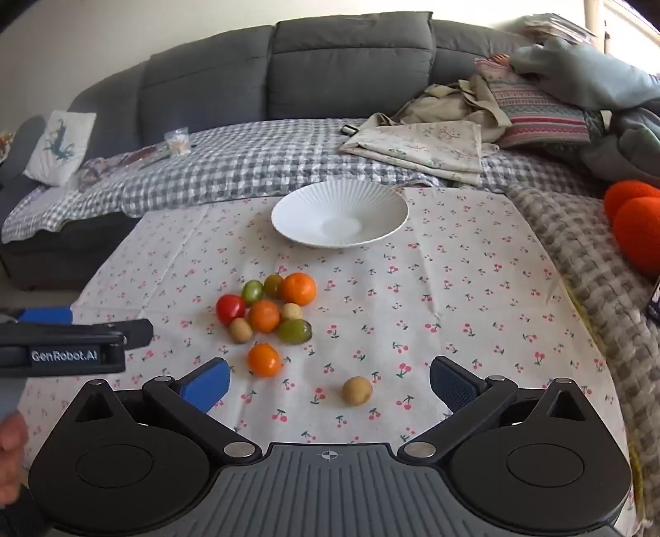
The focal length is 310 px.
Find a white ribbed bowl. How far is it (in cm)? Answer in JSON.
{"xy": [342, 213], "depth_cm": 51.6}
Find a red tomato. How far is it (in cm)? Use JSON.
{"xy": [230, 306], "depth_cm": 34.6}
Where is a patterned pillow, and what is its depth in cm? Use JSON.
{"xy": [539, 118], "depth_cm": 53.2}
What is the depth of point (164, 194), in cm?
61.5
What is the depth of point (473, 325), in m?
0.323
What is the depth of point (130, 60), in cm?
95.8
